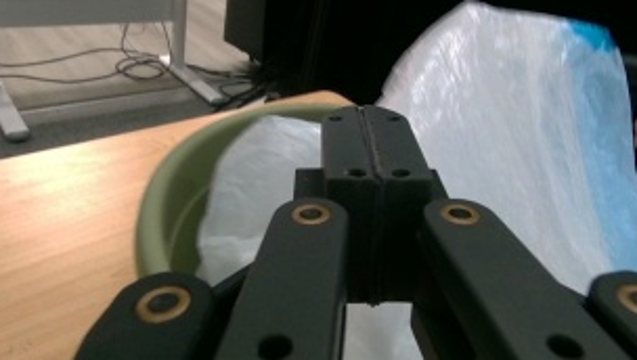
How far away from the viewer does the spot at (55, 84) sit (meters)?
Approximately 1.825 m.
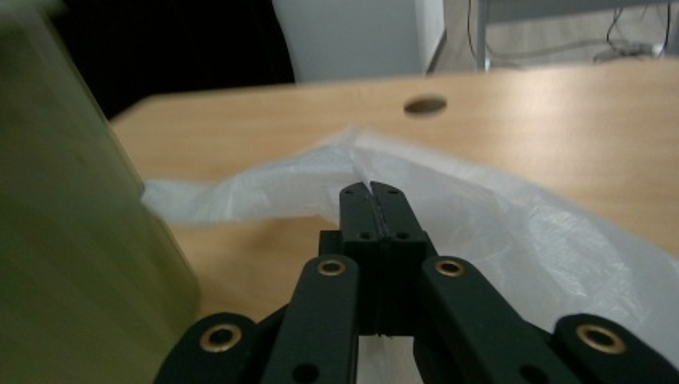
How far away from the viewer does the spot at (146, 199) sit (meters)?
Approximately 0.203 m.
